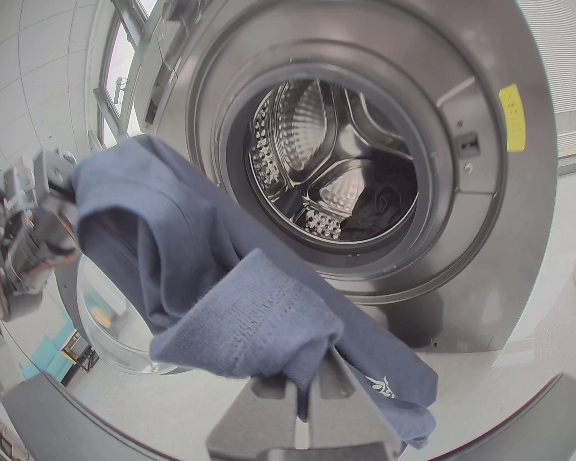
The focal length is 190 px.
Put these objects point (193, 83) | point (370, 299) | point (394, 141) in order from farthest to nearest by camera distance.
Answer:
point (394, 141) → point (370, 299) → point (193, 83)

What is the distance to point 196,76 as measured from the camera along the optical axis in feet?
0.658

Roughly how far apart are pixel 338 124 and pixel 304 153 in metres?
0.133

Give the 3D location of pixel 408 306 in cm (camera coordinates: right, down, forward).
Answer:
(20.4, 13.2, 27.2)

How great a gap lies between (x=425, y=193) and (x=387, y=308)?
0.233 m

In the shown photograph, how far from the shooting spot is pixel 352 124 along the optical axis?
388 millimetres

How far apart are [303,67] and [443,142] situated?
0.149 meters

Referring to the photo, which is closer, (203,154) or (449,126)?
(449,126)

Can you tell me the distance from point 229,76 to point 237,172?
6.03 inches

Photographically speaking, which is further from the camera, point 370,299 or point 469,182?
point 370,299

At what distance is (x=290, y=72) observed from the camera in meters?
0.153

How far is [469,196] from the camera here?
0.138 m

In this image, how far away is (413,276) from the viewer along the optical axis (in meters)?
0.236

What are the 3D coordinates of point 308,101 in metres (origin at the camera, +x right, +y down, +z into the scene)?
(0.048, -0.326, 0.415)

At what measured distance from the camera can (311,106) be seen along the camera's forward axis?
42.0 cm

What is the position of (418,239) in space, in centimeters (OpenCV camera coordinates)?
(15.7, 1.1, 19.8)

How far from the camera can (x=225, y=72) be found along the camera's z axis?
0.611 feet

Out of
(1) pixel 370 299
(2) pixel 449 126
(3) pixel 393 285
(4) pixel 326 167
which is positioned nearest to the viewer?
(2) pixel 449 126

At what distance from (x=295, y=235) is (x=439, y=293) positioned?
282 millimetres

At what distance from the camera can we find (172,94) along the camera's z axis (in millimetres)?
237

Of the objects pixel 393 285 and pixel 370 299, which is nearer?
pixel 393 285

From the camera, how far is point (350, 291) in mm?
334

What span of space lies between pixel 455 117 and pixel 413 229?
13.0 cm
